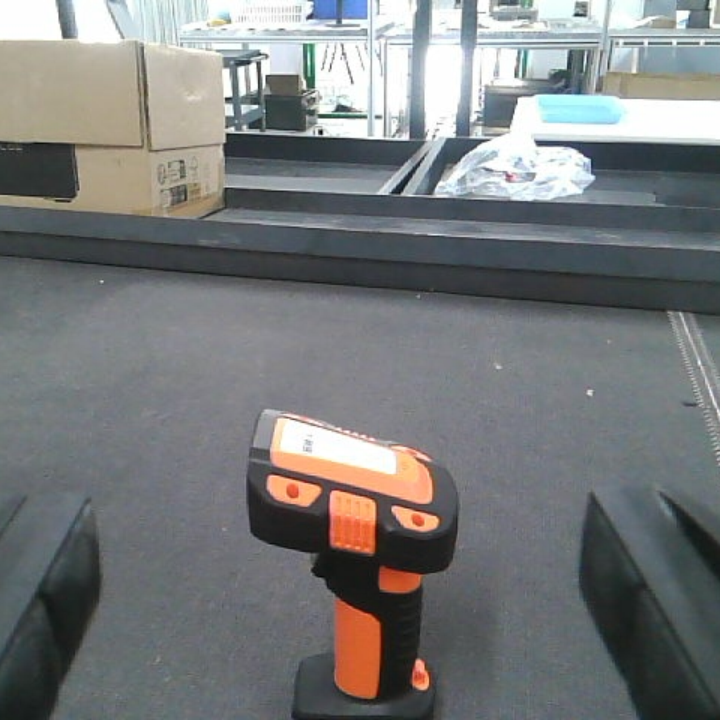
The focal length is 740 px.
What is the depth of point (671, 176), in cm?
176.9
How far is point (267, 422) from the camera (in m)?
0.35
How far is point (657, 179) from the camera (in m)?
1.75
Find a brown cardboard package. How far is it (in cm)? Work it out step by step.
Location: (36, 123)
Edges: (37, 206), (38, 41)
Size in the image = √((38 - 37)² + (206 - 41)²) = 165 px
Actual size ≈ 22.5 cm
Depth = focal length · actual size / size in the image = 740 · 22.5 / 165 = 100.9 cm
